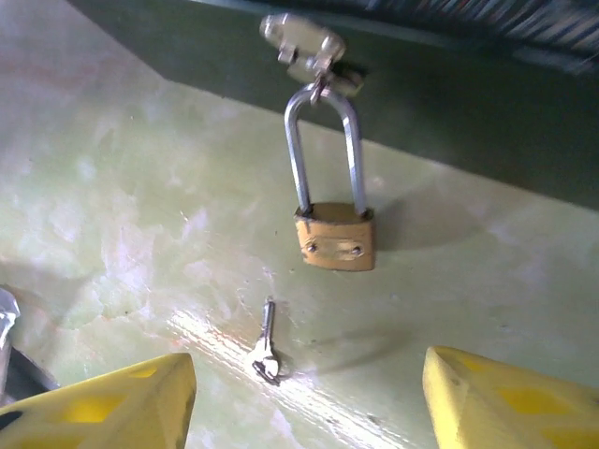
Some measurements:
Between the tiny key at (267, 345) and the point at (569, 265), the one that comes first in depth is the point at (569, 265).
Measured from the camera, the small brass padlock at (337, 238) is 0.137 meters away.
The straight-line distance between the small brass padlock at (337, 238) and the point at (565, 124) is 0.077 meters.
The z-distance from the camera to the point at (88, 50) is 0.216 meters.
The segment joining the tiny key at (267, 345) and the point at (7, 186) has a length of 0.192 meters.
